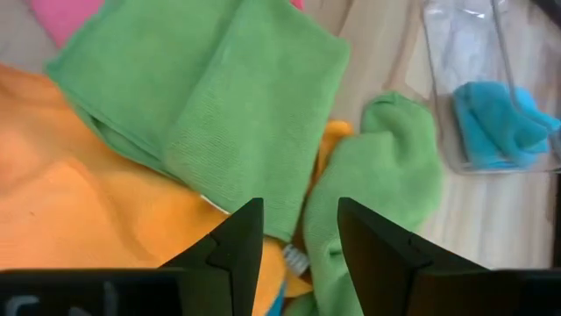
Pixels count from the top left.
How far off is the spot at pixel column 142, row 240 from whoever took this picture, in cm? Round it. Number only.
16
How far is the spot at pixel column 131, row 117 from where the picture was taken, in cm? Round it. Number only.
19
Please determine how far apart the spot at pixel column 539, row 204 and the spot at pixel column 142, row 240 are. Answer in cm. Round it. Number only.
48
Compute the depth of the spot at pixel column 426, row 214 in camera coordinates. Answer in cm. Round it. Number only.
24
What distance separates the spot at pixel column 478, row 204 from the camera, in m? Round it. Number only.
0.34
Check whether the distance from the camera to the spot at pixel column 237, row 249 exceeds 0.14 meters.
no
